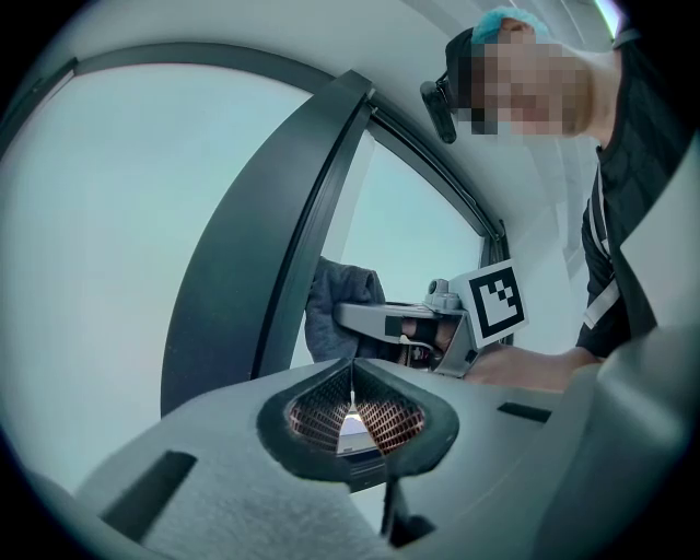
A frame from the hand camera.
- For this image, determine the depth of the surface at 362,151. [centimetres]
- 40.7 cm
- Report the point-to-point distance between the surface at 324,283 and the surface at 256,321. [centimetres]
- 8.1 cm
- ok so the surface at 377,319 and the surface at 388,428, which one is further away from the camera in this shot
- the surface at 377,319
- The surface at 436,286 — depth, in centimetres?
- 18.3 cm
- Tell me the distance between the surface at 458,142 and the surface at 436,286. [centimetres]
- 54.6 cm
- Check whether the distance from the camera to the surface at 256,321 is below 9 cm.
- no
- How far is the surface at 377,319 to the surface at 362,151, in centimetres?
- 48.0 cm
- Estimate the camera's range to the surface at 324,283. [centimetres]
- 18.3 cm
